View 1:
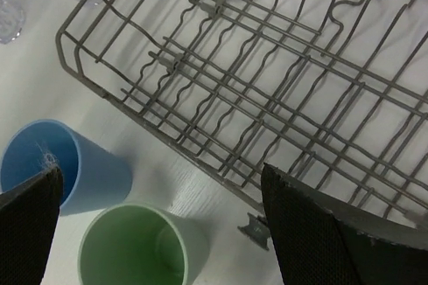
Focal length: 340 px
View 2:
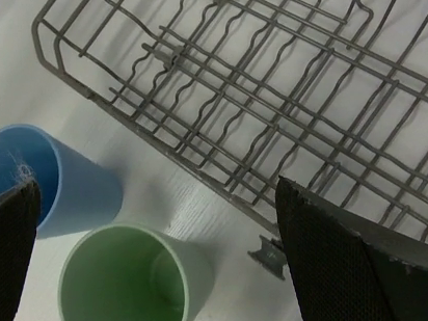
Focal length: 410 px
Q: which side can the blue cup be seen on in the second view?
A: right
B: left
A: B
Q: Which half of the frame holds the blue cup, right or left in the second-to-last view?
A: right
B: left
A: B
